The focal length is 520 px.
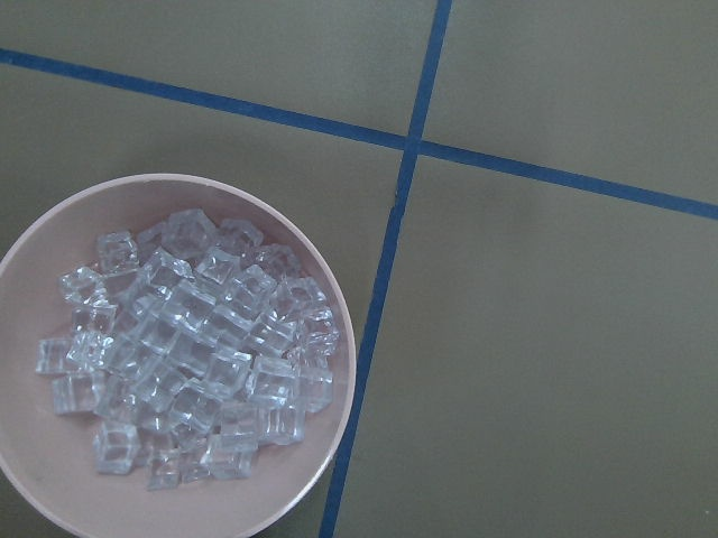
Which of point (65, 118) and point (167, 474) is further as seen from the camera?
point (65, 118)

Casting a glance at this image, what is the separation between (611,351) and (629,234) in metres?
0.09

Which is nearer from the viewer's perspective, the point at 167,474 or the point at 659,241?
the point at 167,474

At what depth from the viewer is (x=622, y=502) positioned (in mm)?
373

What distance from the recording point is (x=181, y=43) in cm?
36.7

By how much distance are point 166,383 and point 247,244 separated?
0.10m

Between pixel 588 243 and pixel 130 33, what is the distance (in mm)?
358

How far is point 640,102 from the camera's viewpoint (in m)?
0.37

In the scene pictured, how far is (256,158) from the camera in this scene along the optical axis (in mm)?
368

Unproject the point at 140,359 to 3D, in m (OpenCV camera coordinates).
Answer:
(-0.132, 0.055, 0.313)

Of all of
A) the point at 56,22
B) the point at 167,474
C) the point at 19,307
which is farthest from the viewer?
the point at 56,22

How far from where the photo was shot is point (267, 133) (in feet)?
1.21

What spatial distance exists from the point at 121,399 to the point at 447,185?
10.08 inches

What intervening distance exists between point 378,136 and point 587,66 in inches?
6.17

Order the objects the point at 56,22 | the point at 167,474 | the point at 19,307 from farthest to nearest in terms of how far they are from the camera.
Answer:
the point at 56,22
the point at 167,474
the point at 19,307

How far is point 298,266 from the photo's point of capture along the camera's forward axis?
0.32 m

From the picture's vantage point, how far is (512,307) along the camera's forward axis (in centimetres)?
37.1

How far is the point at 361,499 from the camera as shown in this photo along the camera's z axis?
371 mm

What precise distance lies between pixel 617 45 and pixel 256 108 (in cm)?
26.1

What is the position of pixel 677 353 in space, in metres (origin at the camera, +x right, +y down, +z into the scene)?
(0.228, 0.062, 0.372)

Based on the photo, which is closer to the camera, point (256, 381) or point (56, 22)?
point (256, 381)

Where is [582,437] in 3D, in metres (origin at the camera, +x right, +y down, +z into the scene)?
(0.160, 0.122, 0.372)

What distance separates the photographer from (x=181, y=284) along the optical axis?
0.31 meters
